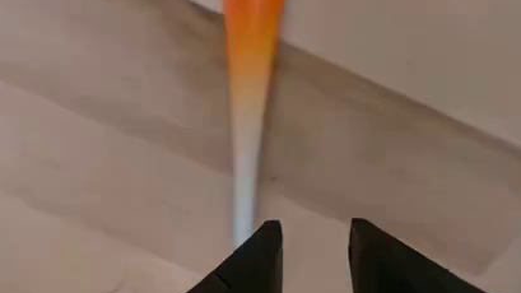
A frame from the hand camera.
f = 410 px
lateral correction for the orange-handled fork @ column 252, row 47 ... left
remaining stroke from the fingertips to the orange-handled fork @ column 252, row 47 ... 13 millimetres
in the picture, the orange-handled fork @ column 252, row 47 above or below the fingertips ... above
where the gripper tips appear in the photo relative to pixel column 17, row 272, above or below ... above
